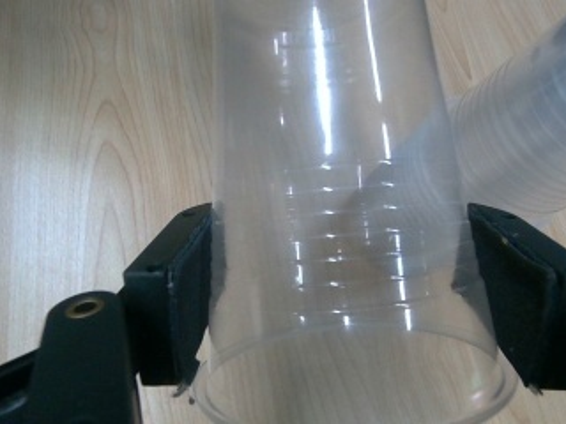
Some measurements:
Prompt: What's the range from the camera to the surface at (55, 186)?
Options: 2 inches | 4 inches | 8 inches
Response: 8 inches

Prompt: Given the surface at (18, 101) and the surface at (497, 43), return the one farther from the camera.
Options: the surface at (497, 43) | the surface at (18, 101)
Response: the surface at (497, 43)

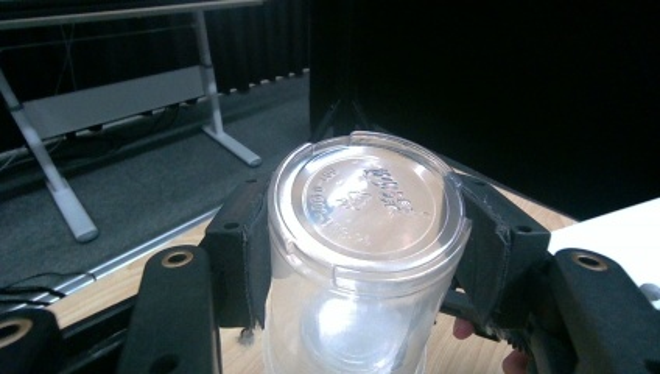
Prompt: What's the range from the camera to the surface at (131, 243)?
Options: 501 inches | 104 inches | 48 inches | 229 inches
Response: 48 inches

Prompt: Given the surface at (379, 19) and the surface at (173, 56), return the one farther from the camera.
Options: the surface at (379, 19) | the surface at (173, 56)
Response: the surface at (173, 56)

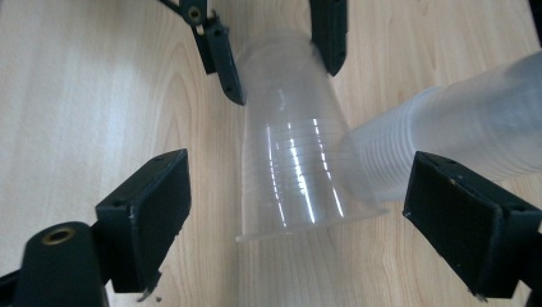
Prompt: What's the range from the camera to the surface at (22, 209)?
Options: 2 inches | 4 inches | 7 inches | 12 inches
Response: 7 inches

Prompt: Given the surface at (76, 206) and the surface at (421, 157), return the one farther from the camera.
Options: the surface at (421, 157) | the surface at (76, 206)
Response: the surface at (76, 206)

